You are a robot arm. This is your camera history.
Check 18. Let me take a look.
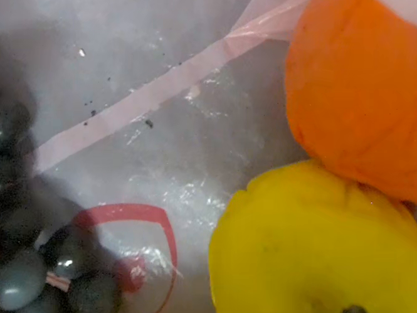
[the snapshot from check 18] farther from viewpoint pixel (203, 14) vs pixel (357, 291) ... Pixel (203, 14)
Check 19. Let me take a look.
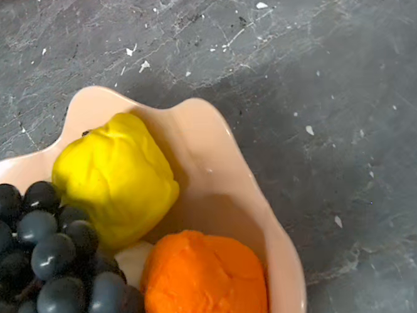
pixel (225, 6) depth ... 0.34 m
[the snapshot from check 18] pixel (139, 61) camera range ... 0.17 m
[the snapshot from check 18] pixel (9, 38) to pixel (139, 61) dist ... 0.06 m
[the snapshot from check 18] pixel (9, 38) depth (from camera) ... 0.18 m
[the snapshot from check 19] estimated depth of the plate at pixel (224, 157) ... 0.25 m
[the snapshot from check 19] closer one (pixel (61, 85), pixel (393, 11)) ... Pixel (393, 11)
